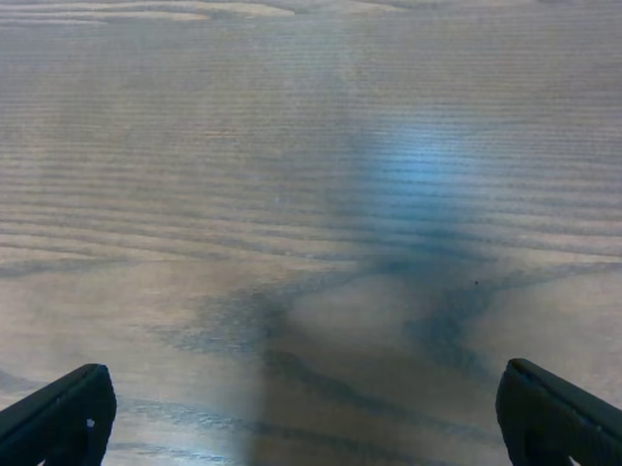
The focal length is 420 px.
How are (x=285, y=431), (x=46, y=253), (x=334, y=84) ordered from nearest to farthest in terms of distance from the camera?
(x=285, y=431) < (x=46, y=253) < (x=334, y=84)

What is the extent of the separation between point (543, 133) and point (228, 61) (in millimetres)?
193

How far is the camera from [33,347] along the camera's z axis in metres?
0.199

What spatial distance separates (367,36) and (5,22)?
0.266 meters

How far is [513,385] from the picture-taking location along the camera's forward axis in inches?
3.38

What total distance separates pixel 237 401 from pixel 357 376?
54 mm

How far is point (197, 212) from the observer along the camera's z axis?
0.738 feet

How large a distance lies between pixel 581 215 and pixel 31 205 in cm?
29.4

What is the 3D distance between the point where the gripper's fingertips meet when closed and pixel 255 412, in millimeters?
99

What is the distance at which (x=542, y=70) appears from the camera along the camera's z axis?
0.825 feet

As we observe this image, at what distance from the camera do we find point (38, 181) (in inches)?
9.46

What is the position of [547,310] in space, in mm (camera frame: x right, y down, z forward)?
(107, 35, 192)

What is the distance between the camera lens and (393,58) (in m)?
0.262

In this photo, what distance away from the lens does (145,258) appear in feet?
0.706

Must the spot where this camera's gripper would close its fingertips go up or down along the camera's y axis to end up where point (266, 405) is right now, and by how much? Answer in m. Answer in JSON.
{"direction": "down", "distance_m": 0.042}

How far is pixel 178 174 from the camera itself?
236mm

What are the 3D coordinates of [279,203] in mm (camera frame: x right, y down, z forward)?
(-17, -15, 224)

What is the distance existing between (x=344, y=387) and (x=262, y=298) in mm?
56

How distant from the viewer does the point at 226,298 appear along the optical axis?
0.204m

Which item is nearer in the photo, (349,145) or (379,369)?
(379,369)

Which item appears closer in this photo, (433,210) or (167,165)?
(433,210)

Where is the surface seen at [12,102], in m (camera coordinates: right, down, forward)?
(-0.197, -0.086, 0.268)

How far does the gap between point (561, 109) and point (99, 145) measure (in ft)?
0.882

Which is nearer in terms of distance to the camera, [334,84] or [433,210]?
[433,210]

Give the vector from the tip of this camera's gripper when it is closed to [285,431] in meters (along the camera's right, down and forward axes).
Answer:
(-0.007, 0.050, 0.082)

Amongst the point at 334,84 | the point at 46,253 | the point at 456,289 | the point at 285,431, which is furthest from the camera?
the point at 334,84

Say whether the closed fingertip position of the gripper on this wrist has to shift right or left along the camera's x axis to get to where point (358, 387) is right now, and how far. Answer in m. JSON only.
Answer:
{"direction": "right", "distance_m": 0.024}
